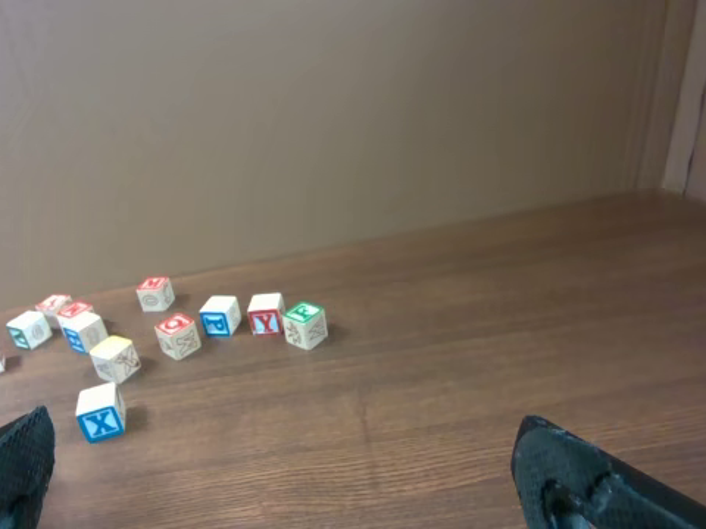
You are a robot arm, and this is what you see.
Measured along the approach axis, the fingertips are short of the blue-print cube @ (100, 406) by 8.4in.
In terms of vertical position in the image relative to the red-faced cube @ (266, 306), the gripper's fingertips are further down.
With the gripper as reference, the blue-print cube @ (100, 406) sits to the left.
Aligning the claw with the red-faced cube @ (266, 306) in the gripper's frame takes 0.7in to the left and 6.3in down.
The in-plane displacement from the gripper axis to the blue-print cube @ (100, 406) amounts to 5.6in to the left and 7.1in down.
